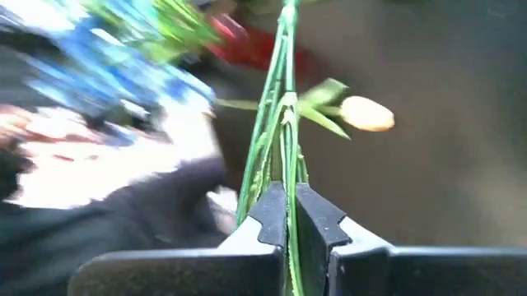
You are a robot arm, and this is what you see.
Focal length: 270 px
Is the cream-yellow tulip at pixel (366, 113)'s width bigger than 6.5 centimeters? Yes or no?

no

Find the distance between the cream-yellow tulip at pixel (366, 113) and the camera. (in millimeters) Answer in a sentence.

In this image, the depth of the cream-yellow tulip at pixel (366, 113) is roughly 340 millimeters.

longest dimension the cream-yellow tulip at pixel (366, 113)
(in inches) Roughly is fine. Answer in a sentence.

The overall length of the cream-yellow tulip at pixel (366, 113) works out to 3 inches.

